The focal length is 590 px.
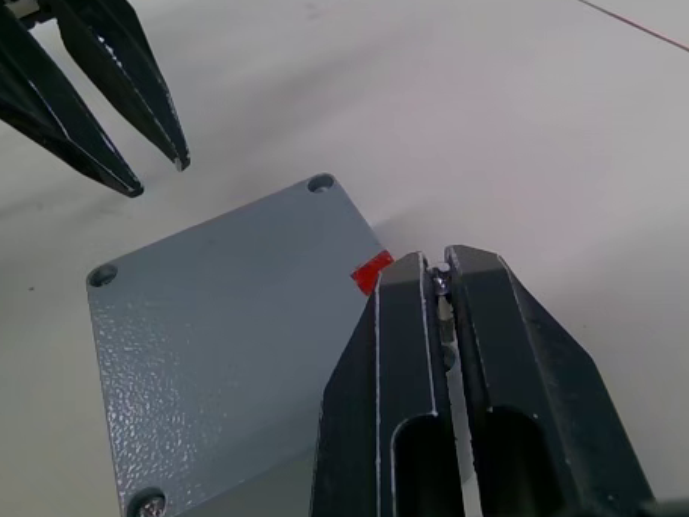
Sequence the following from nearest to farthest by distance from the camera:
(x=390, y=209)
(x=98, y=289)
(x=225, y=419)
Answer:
1. (x=225, y=419)
2. (x=98, y=289)
3. (x=390, y=209)

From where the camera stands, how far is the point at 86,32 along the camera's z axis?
16.4cm

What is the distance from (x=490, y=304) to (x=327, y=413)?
0.082 ft

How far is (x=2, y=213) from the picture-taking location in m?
0.276

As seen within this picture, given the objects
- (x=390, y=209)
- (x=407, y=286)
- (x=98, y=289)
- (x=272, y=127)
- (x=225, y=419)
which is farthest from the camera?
(x=272, y=127)

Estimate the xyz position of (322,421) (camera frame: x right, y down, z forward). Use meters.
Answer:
(-0.002, 0.019, 0.068)

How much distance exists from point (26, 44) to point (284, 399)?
107mm

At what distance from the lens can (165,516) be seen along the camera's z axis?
10.5 centimetres

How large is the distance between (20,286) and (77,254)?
24mm

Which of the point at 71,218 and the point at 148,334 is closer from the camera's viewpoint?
the point at 148,334

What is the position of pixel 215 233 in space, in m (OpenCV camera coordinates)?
(-0.032, -0.006, 0.152)

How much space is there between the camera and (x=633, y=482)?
0.059m

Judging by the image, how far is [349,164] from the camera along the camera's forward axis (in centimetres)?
26.5

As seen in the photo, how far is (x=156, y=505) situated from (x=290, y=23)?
12.90 inches

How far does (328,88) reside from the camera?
12.35 inches

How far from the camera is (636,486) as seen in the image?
5.9cm

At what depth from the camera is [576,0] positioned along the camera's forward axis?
348 millimetres

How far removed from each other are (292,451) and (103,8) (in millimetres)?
132

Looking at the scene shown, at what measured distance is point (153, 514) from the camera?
108mm

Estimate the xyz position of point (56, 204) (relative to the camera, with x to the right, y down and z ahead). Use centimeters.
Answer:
(-13.0, -2.5, 27.6)

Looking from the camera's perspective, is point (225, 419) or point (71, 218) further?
point (71, 218)

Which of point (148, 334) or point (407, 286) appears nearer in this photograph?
point (407, 286)

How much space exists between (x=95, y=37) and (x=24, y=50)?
2.3 cm
